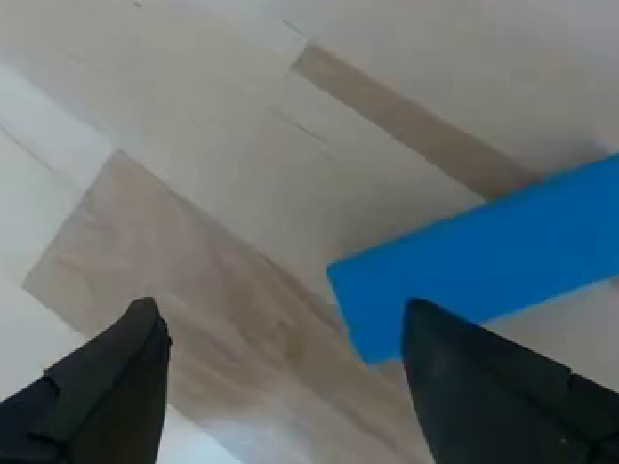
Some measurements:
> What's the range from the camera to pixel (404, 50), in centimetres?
15.1 centimetres
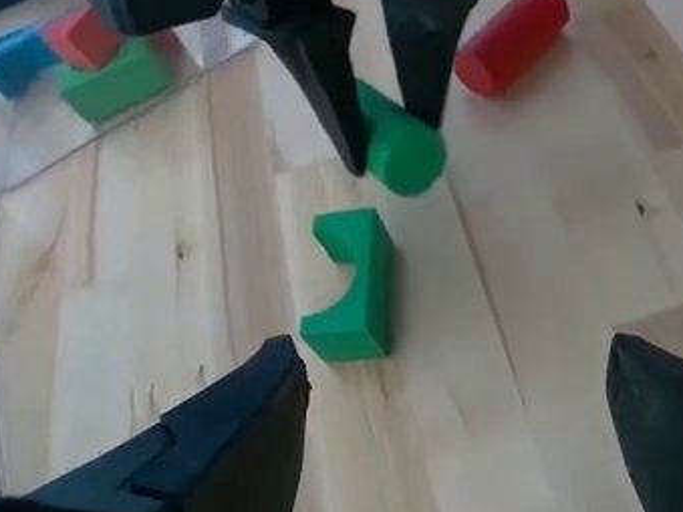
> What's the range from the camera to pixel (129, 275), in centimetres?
36.2 centimetres
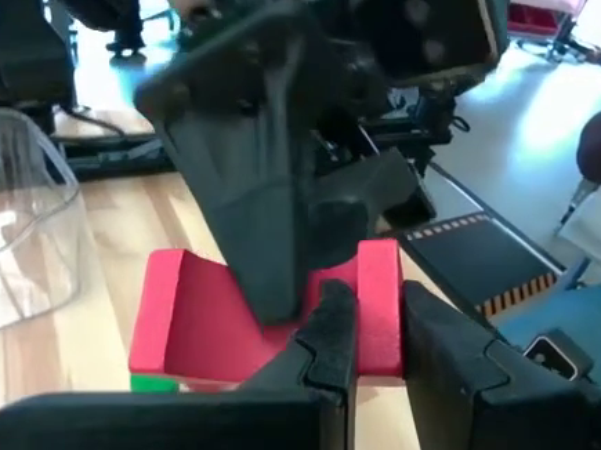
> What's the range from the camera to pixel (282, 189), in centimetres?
11.9 centimetres
